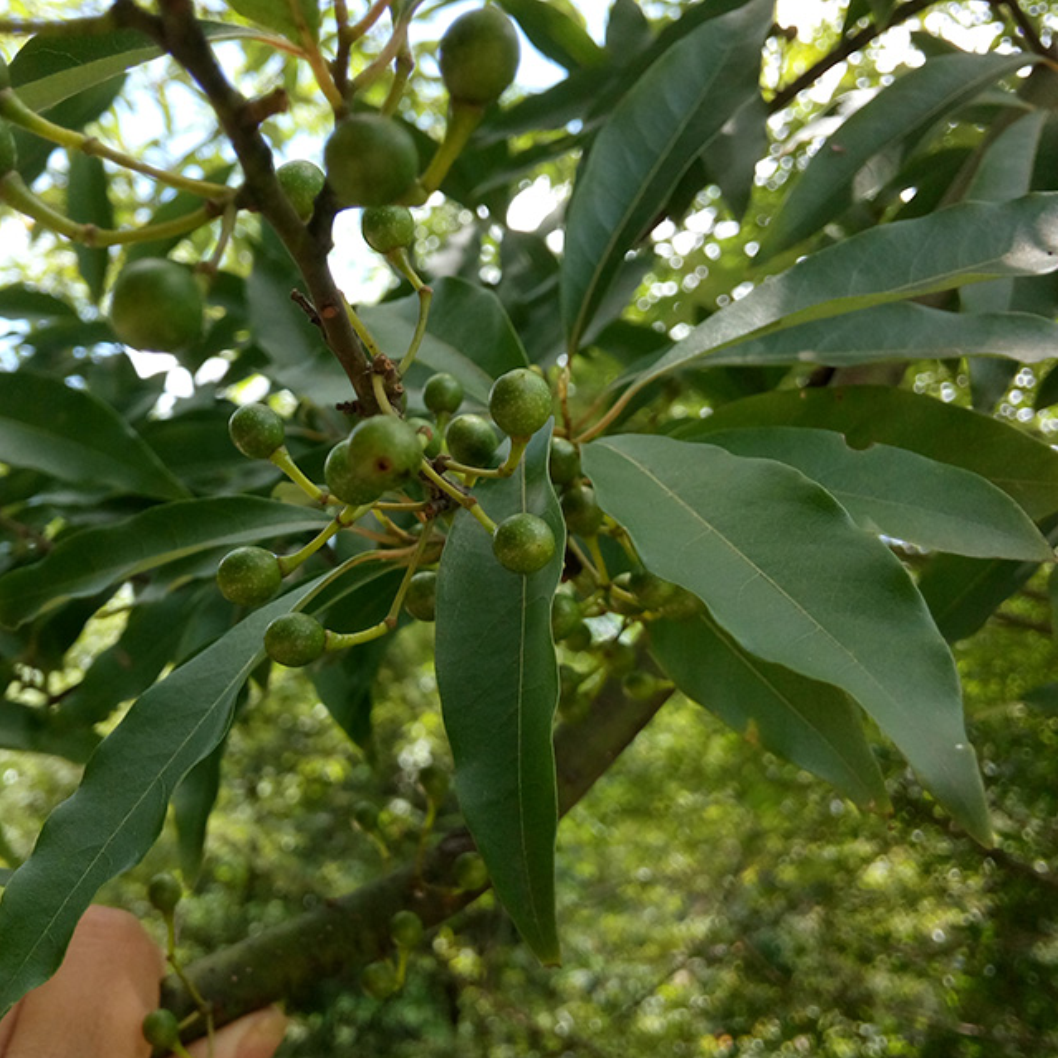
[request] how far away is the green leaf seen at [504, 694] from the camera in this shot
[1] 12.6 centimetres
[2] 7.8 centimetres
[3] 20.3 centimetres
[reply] 3
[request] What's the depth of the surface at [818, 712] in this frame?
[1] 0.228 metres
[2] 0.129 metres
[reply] 1
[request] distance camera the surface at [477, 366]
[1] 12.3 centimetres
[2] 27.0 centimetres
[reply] 2
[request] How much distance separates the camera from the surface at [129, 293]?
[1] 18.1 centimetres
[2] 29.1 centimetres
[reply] 1
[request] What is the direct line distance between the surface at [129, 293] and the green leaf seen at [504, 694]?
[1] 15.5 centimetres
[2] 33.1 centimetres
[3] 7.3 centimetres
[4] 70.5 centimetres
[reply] 3
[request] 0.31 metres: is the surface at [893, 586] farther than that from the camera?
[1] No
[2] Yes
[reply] 1
